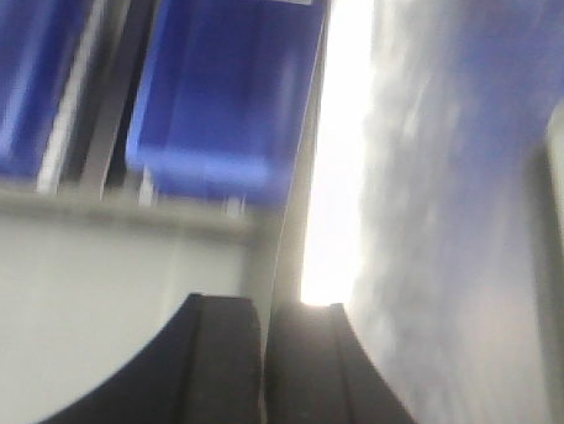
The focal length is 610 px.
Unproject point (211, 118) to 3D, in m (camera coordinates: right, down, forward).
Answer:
(-0.121, -0.161, 1.040)

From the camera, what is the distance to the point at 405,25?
1.460ft

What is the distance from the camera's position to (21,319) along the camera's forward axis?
3.352ft

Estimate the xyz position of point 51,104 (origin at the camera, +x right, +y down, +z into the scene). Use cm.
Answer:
(-39.1, -18.2, 101.9)

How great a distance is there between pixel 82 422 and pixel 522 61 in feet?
1.411

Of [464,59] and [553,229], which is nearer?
[553,229]

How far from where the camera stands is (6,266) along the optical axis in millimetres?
1063

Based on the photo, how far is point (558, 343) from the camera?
13.35 inches

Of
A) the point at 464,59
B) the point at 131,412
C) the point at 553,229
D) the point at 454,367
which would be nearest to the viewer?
the point at 131,412

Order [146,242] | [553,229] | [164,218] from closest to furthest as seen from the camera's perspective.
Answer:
[553,229] → [164,218] → [146,242]

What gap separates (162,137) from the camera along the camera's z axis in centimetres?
99.3

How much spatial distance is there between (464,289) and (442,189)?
65 millimetres

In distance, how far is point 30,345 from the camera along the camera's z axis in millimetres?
1002

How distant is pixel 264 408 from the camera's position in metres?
0.087

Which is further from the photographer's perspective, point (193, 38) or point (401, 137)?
point (193, 38)

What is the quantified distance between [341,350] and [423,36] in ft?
1.261

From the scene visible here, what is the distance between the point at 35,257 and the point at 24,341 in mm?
150

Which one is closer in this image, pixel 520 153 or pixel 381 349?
pixel 381 349

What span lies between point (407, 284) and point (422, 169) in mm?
79

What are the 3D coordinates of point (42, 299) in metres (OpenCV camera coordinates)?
(-0.410, 0.150, 1.039)

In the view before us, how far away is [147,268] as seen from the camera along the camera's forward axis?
3.533 feet

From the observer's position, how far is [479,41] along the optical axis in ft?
1.450

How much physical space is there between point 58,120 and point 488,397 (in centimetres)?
91.5
